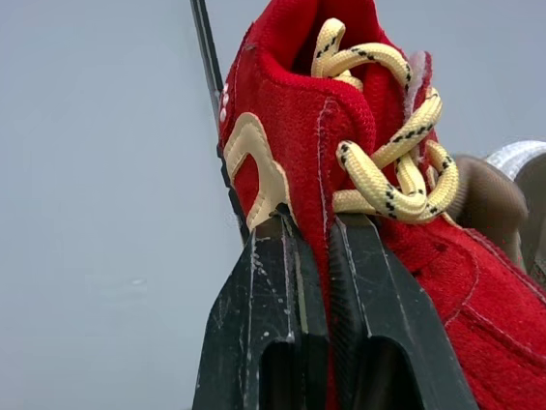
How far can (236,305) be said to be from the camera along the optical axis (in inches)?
2.59

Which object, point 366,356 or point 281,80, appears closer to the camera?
point 366,356

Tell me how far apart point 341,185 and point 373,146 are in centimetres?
1.1

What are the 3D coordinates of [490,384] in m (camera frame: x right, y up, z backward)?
(0.041, -0.034, -0.072)

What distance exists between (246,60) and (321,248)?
5.9 cm

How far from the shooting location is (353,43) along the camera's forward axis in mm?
103

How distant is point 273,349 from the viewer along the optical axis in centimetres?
6.1

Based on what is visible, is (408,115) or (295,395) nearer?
(295,395)

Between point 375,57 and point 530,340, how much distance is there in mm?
71

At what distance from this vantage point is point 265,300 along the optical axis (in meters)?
0.066

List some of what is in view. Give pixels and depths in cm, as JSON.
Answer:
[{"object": "red shoe", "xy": [348, 168], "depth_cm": 7.9}]

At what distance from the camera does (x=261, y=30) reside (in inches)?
4.03

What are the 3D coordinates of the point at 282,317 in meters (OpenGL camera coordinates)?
(0.002, -0.019, -0.064)

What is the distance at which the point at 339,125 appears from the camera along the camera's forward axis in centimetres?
8.2

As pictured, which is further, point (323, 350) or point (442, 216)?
point (442, 216)

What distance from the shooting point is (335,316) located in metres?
0.076

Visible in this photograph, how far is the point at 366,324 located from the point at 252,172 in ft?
0.186

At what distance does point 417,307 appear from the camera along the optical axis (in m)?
0.062
